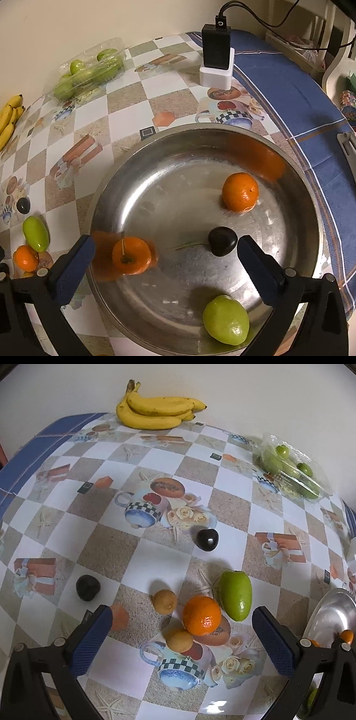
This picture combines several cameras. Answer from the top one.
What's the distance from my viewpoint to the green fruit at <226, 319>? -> roughly 9.7 centimeters
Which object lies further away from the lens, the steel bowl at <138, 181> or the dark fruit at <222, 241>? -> the steel bowl
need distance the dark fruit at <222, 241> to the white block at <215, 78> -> roughly 21.7 centimeters
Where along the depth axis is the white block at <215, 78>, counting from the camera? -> roughly 21.4 centimeters
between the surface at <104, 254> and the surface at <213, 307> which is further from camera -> the surface at <104, 254>
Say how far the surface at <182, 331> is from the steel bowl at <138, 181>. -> roughly 16.7 centimeters
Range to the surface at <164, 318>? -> roughly 12.5 centimeters
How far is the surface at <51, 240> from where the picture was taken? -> roughly 17.2 centimeters
